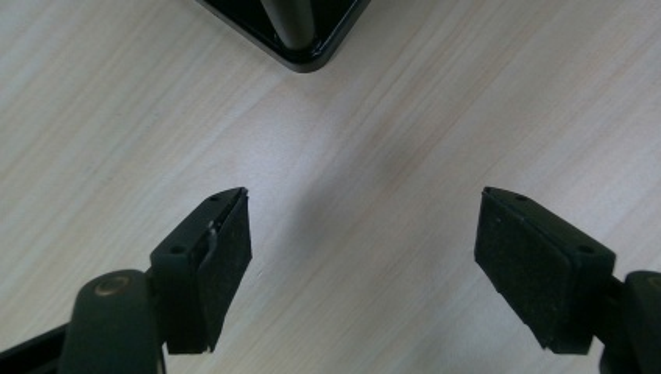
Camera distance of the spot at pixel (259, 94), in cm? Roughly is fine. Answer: 15 cm, roughly.
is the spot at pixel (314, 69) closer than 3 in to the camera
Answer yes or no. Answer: no
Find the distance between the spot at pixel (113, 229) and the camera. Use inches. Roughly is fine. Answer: Estimated at 6 in.
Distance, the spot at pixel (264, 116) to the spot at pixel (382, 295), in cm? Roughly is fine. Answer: approx 10 cm
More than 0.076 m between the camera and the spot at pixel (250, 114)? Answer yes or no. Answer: yes
